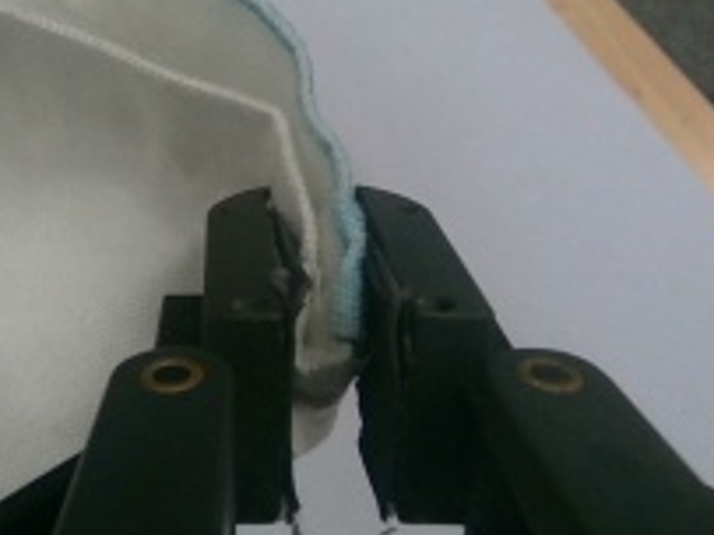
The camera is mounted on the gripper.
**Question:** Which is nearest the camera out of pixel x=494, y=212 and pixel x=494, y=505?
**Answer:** Looks like pixel x=494, y=505.

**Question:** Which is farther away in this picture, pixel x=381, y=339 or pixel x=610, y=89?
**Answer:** Pixel x=610, y=89 is further away.

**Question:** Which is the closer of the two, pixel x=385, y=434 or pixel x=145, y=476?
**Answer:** Pretty sure it's pixel x=145, y=476.

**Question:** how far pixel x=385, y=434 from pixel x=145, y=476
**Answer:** Around 33 millimetres.

